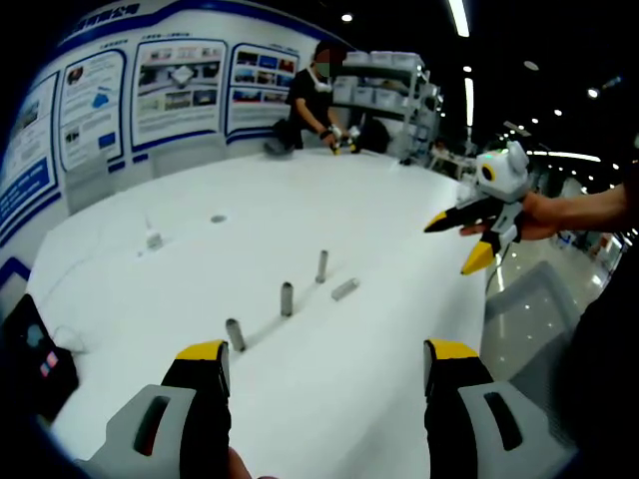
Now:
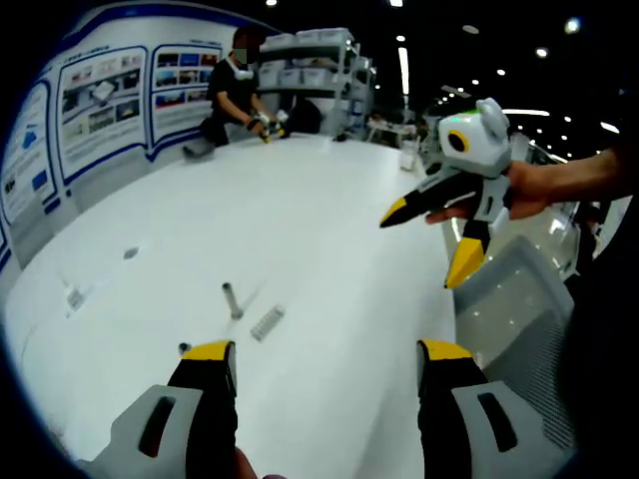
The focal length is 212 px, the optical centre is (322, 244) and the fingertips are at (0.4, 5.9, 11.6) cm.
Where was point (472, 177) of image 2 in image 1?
[497, 202]
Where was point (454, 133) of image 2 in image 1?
[486, 166]
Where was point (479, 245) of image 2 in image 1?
[489, 248]
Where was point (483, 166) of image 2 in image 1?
[504, 193]
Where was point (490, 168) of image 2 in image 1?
[509, 195]
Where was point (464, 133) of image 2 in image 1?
[493, 166]
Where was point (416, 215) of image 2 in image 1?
[453, 226]
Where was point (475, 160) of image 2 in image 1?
[499, 188]
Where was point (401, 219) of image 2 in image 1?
[441, 227]
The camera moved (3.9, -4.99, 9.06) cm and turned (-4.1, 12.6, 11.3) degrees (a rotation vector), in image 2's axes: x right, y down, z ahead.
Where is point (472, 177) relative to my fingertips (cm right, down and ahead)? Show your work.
In image 1: (497, 202)
Lens distortion: too large to triangulate
Depth ~ 18.8 cm
Right of the camera ~ 17.0 cm
Down from the camera ~ -7.6 cm
From the fingertips = (right, down, depth) - fingertips = (17.0, -7.6, 18.8) - (0.4, 5.9, 11.6) = (16.6, -13.5, 7.2) cm
Between the fingers? no
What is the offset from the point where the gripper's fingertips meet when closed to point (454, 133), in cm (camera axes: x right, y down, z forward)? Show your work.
In image 1: (486, 166)
Lens distortion: too large to triangulate
Depth ~ 16.0 cm
Right of the camera ~ 13.2 cm
Down from the camera ~ -11.1 cm
From the fingertips = (right, down, depth) - fingertips = (13.2, -11.1, 16.0) - (0.4, 5.9, 11.6) = (12.8, -17.0, 4.4) cm
Between the fingers? no
